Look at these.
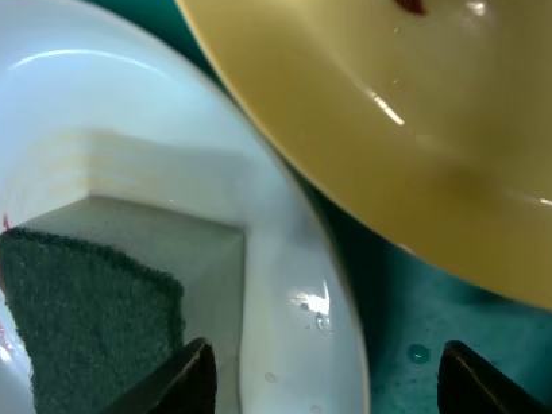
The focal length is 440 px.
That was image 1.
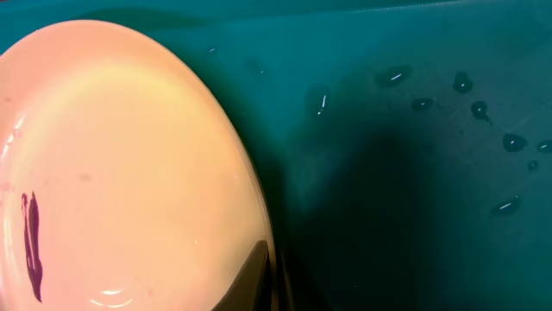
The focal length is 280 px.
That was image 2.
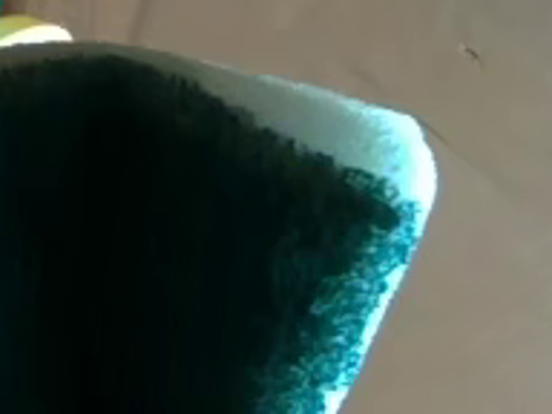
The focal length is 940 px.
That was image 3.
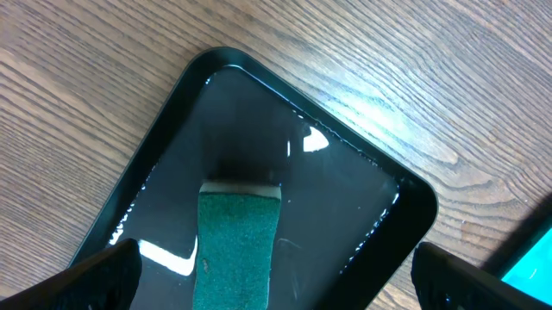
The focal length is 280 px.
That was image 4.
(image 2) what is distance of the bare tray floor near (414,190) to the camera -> 85 mm
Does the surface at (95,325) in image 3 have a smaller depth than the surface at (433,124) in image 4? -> yes
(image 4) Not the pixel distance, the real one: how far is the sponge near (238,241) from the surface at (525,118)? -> 246 mm
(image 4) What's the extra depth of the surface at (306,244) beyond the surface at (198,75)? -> 44 mm
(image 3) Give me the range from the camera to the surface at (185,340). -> 77 mm
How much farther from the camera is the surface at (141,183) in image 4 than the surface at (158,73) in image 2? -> 91 mm
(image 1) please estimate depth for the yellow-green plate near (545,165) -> 83 mm
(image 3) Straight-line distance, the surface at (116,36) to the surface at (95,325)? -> 709 mm
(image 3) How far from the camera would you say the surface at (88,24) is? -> 677 mm
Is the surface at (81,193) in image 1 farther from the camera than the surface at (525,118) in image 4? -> no
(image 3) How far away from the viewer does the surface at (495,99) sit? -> 613 mm
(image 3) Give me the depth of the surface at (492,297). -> 775 mm
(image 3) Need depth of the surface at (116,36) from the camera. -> 761 mm
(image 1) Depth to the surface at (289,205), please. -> 111 mm
